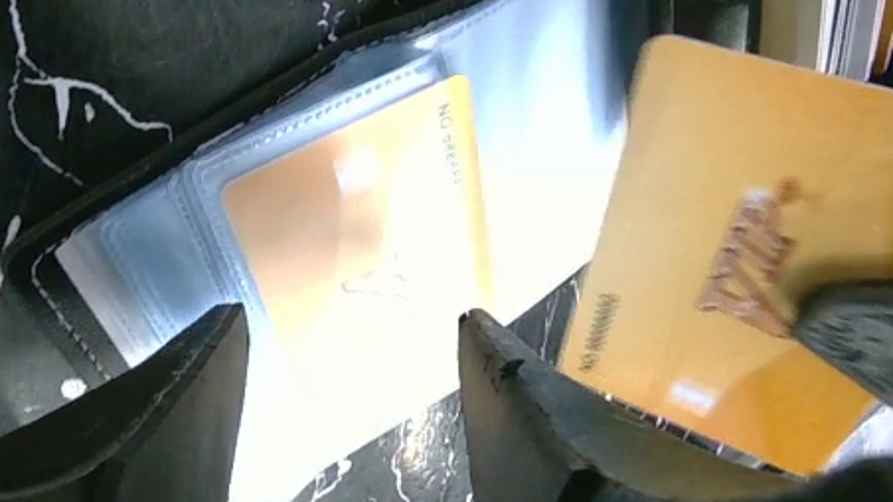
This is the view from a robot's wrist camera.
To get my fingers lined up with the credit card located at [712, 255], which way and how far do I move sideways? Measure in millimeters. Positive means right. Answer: +62
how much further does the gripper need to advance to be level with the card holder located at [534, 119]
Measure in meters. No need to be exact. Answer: 0.04
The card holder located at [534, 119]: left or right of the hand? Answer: right
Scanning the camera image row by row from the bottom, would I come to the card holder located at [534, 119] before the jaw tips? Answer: no
